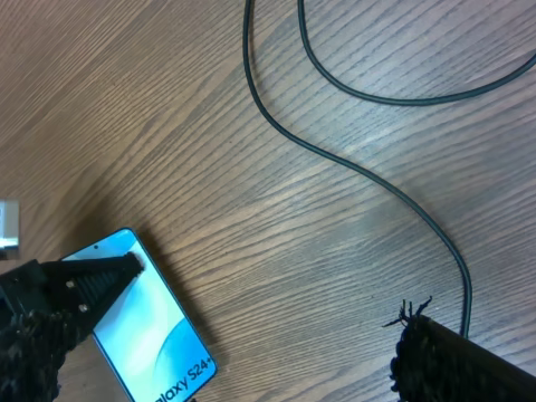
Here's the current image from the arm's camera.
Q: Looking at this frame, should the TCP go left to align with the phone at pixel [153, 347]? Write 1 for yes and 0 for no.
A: 1
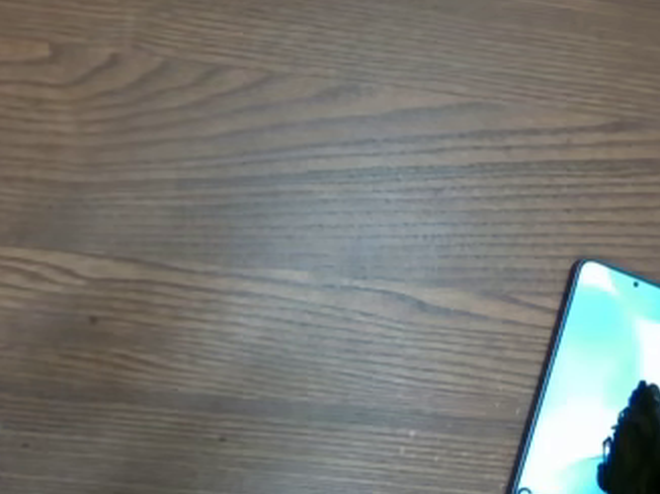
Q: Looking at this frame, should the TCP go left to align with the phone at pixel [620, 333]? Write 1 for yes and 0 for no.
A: 0
